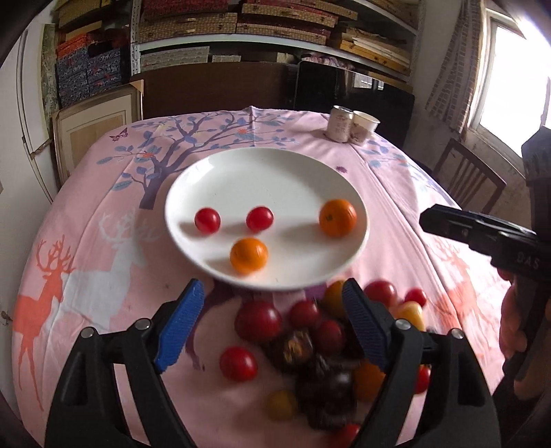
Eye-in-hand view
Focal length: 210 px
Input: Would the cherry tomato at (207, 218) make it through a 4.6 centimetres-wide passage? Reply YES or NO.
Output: YES
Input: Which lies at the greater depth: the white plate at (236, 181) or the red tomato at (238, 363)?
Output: white plate
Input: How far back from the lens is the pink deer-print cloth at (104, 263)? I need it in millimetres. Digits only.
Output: 193
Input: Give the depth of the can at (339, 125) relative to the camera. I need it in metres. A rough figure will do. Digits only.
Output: 0.48
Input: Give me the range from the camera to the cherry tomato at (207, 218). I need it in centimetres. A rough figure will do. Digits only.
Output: 23
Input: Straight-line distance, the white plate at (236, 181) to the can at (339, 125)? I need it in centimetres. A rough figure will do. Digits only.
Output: 34
